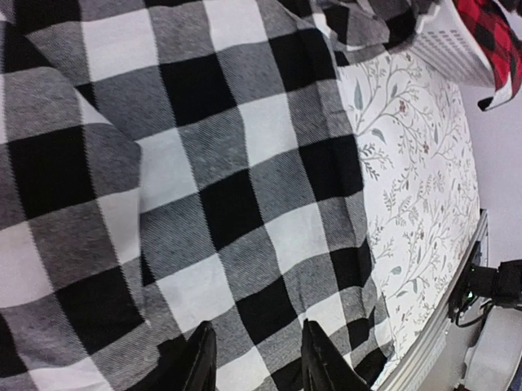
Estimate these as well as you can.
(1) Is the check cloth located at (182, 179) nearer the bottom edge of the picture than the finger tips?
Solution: No.
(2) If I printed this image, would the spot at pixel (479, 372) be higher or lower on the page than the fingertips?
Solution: In the image, the spot at pixel (479, 372) appears lower than the fingertips.
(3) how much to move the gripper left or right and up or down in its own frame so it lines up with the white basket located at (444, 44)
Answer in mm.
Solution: You'd move 216 millimetres to the right and 138 millimetres up.
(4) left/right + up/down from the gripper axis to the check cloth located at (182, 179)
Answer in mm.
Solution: In the tool frame, pointing the fingers straight at the check cloth located at (182, 179) calls for a shift of 42 millimetres to the left and 30 millimetres up.
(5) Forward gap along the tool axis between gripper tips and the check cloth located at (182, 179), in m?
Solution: Something like 0.072 metres.
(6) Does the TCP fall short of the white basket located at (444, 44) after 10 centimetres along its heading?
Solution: Yes
